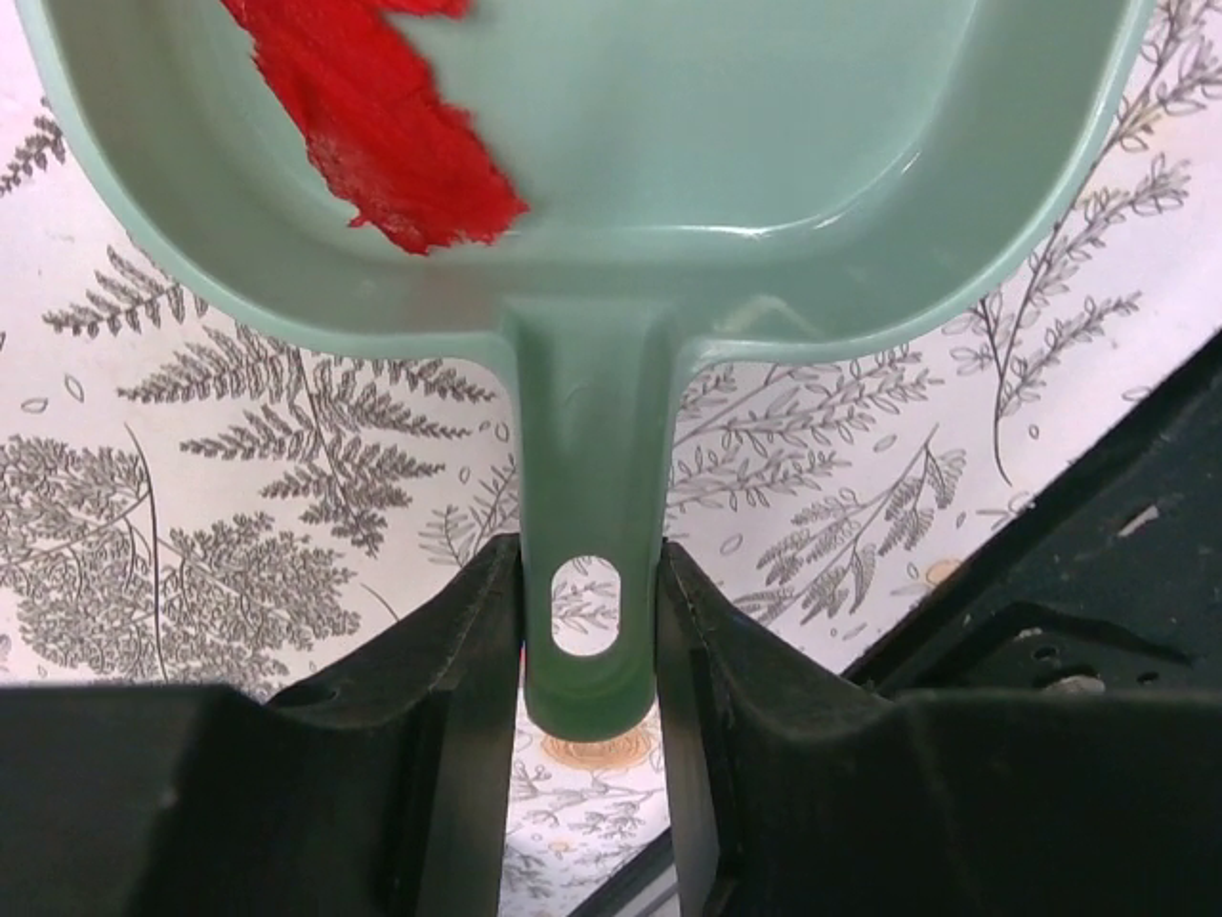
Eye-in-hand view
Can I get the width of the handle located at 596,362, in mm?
25 millimeters
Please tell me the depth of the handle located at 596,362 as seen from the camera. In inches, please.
4.7 inches
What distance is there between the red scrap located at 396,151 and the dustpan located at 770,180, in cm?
6.3 centimeters
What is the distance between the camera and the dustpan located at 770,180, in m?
0.128 meters
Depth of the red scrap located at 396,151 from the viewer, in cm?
12.2 centimeters
